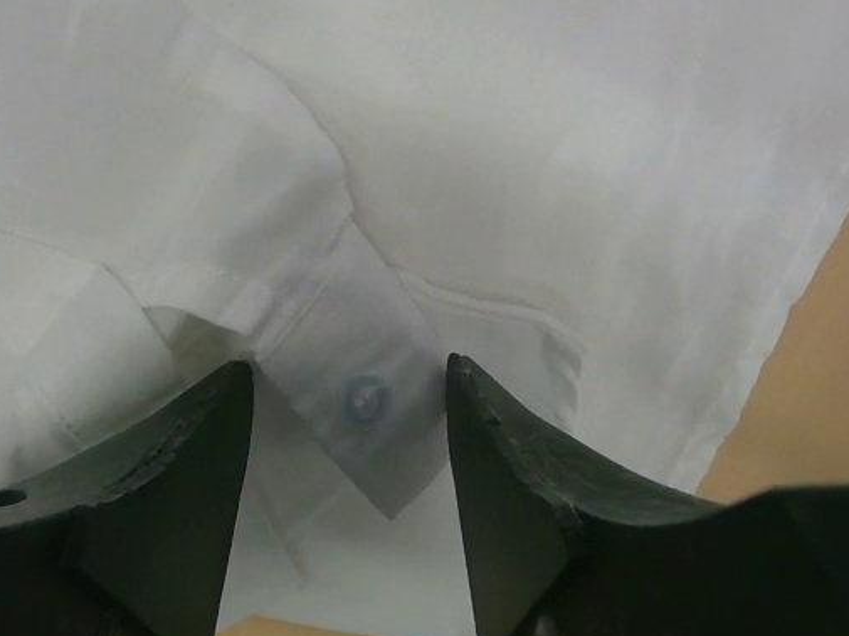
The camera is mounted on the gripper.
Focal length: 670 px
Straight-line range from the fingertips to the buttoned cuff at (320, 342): 10 mm.
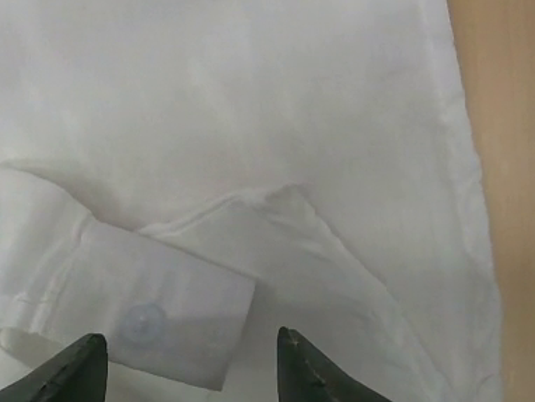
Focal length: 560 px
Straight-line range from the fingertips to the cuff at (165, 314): 21 mm.
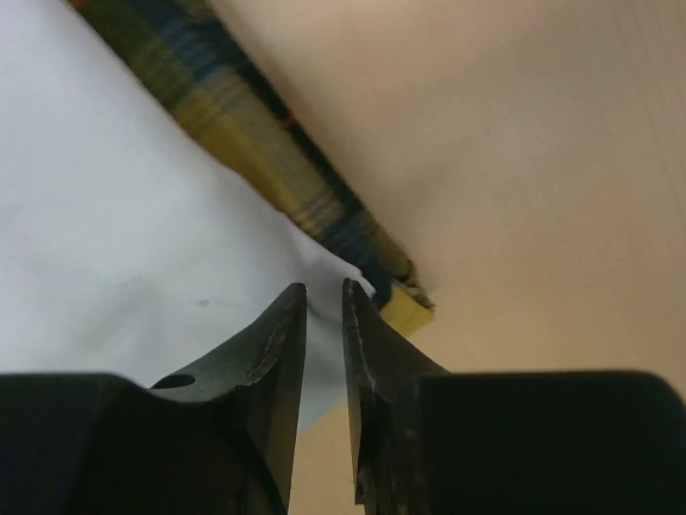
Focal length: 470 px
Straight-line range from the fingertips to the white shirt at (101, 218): 78 mm.
